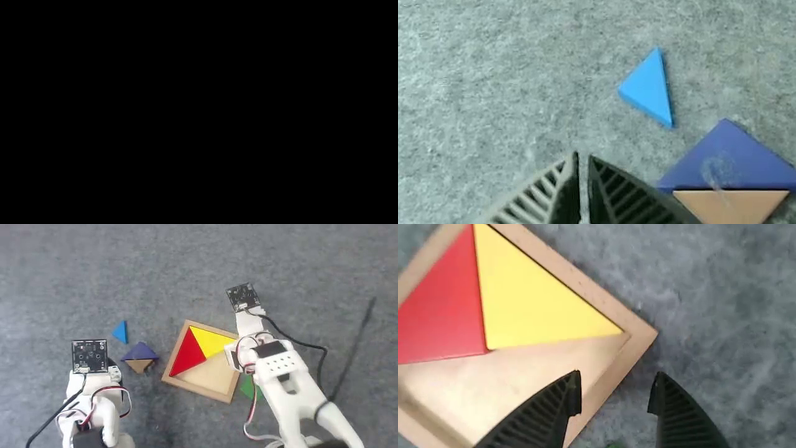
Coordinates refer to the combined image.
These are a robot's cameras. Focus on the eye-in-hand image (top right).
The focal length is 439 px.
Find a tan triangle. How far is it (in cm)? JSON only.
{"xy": [733, 212], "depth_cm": 17.7}
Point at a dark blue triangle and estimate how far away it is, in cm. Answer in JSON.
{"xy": [734, 164], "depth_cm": 18.8}
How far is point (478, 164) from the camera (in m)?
0.216
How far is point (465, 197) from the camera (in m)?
0.210
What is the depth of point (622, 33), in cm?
24.6
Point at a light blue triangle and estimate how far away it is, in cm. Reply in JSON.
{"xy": [648, 91], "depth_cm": 22.1}
